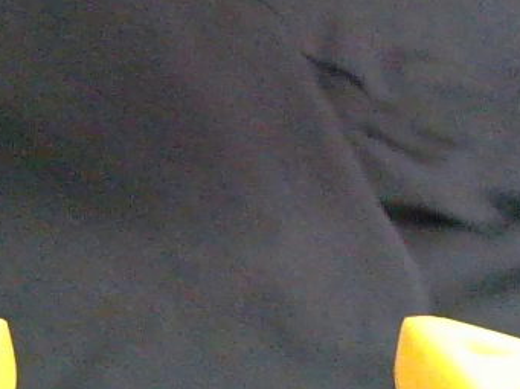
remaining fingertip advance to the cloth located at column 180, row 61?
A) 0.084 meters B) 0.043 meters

A)

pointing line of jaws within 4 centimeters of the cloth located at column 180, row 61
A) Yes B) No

A)

